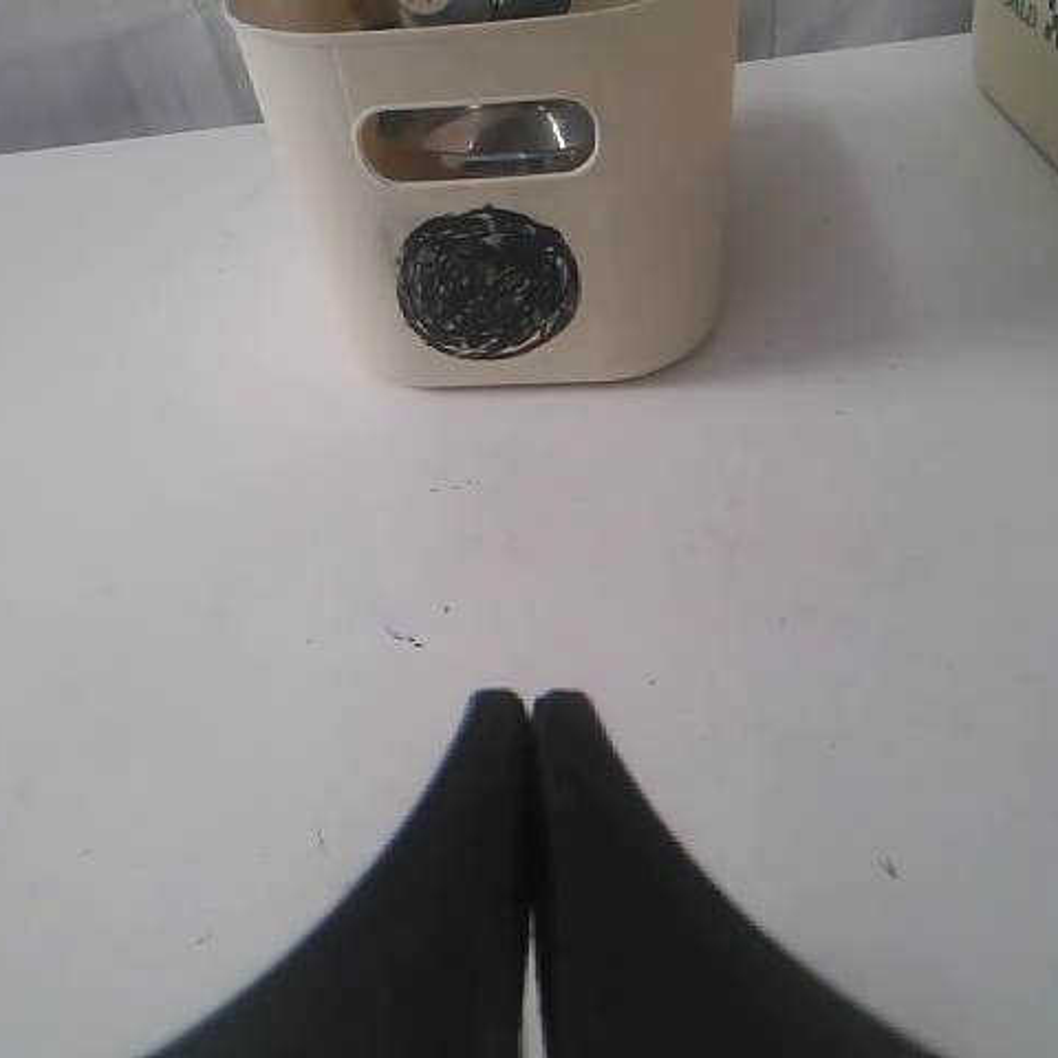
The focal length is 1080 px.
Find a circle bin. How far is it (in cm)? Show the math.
Pixel: (510, 186)
Opposite edges: (294, 192), (726, 192)
Size in the image = 726 - 294 = 432 px
Actual size ≈ 15.5 cm
Depth = focal length * actual size / size in the image = 1080 * 15.5 / 432 = 38.8 cm
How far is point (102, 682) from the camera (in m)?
0.332
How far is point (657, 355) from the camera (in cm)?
41.9
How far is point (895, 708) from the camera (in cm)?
29.2
